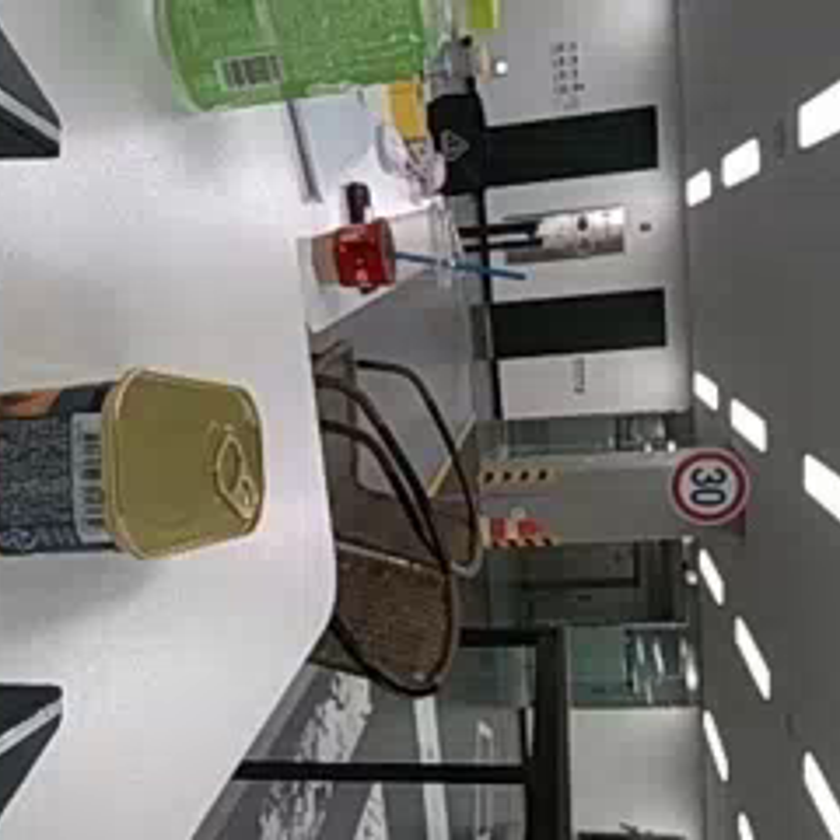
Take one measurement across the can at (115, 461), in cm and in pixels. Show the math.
Actual size ~ 4.7 cm
Opposite edges: (115, 383), (115, 551)
Apparent size = 551 - 383 = 168 px
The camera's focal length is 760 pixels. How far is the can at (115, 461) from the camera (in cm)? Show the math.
Depth = focal length * actual size / apparent size = 760 * 4.7 / 168 = 21.3 cm
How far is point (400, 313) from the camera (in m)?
5.526
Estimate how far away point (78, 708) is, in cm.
26.1
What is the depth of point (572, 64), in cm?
881.5
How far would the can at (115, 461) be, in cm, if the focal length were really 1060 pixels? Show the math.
Depth = focal length * actual size / apparent size = 1060 * 4.7 / 168 = 29.7 cm
